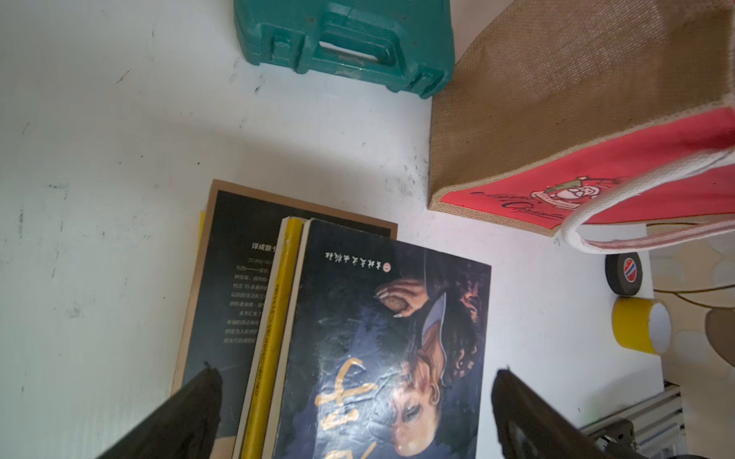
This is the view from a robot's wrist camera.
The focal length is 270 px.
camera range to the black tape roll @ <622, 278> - 513 millimeters
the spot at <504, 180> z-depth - 283 millimeters
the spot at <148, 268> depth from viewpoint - 228 millimeters
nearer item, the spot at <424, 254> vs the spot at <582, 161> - The spot at <424, 254>
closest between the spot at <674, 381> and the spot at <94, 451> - The spot at <94, 451>
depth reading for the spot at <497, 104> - 317 millimeters
